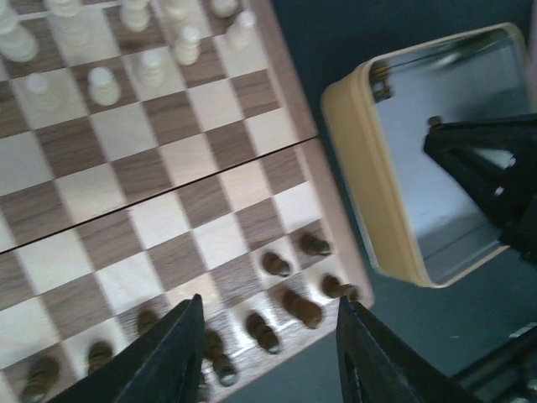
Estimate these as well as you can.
est. distance the tiny wooden chessmen @ (306,311) to the dark pawn @ (44,375): 150 mm
true width of the tiny wooden chessmen @ (306,311): 14 mm
the board observed depth: 205 mm
